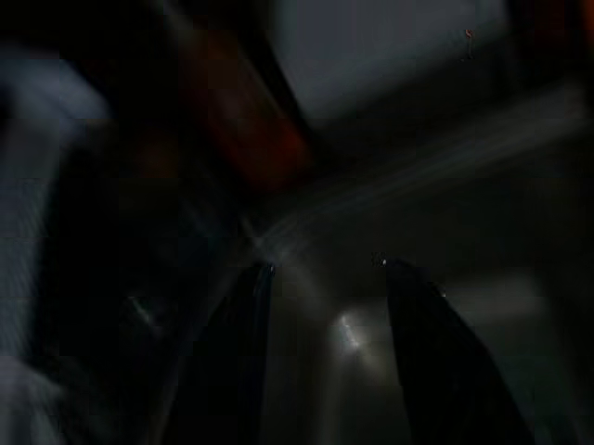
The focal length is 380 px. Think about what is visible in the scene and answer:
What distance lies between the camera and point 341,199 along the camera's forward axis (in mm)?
400

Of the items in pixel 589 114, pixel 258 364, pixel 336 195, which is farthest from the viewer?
pixel 336 195

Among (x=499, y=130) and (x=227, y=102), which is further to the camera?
(x=227, y=102)

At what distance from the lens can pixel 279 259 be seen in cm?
45.5

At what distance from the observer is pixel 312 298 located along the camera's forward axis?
0.492m

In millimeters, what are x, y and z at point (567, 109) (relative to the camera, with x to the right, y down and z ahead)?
(214, -90, 295)

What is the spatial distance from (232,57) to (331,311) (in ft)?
1.142

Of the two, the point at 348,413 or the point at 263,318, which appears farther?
the point at 348,413

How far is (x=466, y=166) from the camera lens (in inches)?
13.54

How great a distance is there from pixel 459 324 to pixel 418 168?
0.982ft

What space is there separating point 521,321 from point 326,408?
240mm

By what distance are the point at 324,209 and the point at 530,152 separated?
0.201m

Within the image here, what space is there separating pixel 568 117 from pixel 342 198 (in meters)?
0.207

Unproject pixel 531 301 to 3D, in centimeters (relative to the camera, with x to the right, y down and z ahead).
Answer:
(24.9, 8.5, 39.7)

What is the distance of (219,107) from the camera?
0.459 metres

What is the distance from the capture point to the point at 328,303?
50.1cm

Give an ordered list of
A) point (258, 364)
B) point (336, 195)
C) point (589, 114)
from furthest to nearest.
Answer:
point (336, 195) > point (589, 114) > point (258, 364)

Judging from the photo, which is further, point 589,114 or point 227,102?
point 227,102

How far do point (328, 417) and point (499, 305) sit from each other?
0.234 m

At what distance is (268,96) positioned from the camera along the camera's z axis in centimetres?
47.9

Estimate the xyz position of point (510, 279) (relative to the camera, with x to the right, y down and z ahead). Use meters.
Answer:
(0.239, 0.064, 0.419)

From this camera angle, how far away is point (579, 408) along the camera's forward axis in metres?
0.319

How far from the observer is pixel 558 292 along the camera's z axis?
1.263 ft
